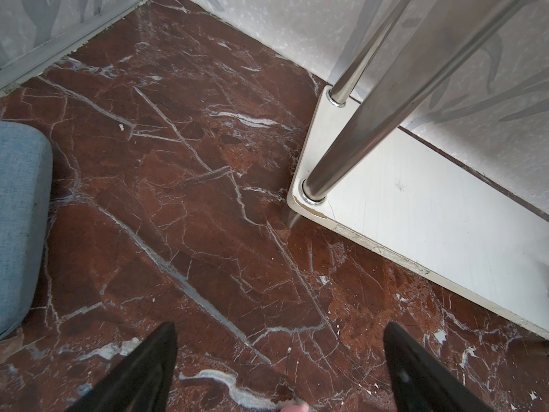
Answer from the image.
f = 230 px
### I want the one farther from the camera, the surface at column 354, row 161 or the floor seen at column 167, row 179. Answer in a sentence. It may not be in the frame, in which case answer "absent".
Of the surface at column 354, row 161 and the floor seen at column 167, row 179, the one farther from the camera is the floor seen at column 167, row 179.

